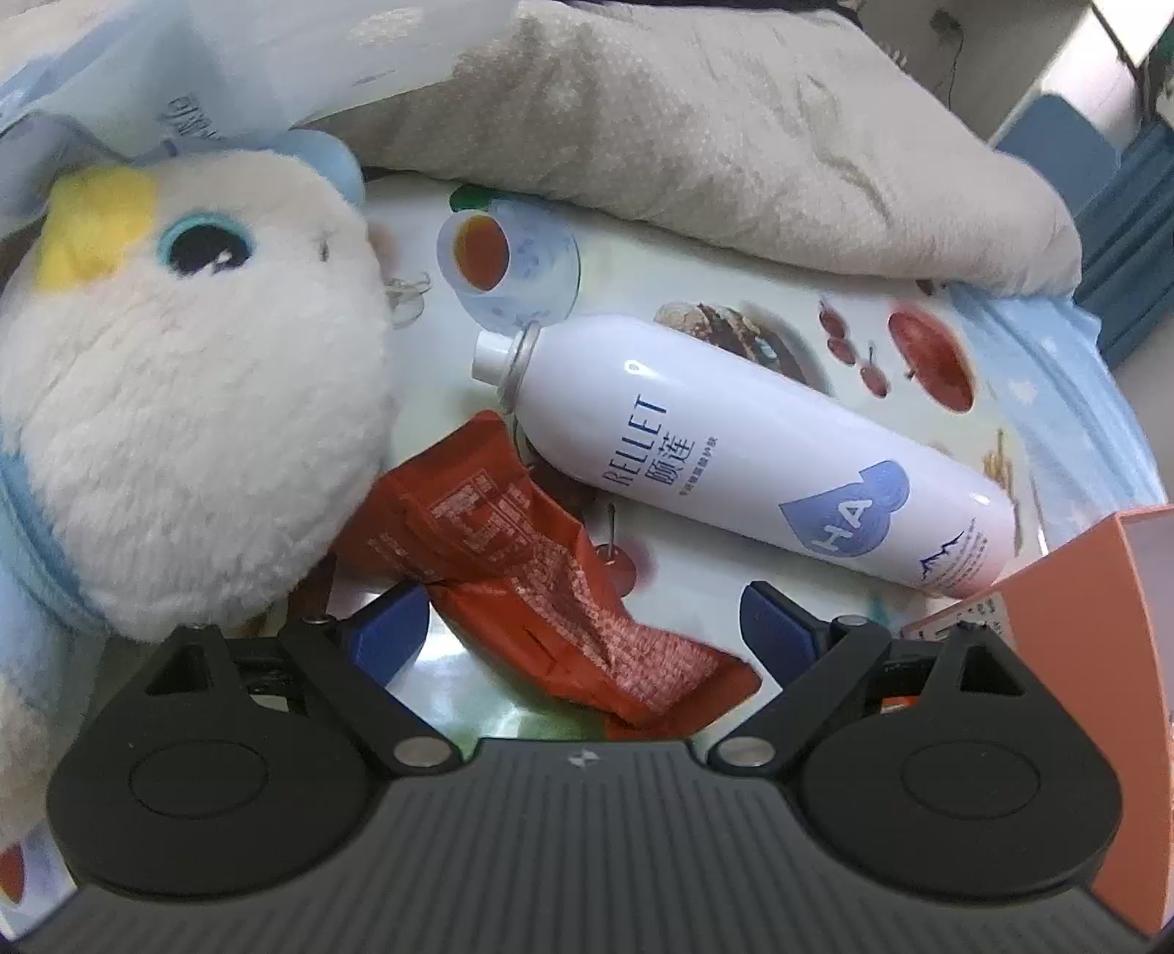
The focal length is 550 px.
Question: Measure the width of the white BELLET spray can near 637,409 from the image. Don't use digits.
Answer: Six centimetres.

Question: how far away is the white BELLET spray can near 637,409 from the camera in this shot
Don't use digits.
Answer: Sixteen centimetres.

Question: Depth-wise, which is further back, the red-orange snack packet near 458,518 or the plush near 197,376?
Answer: The red-orange snack packet.

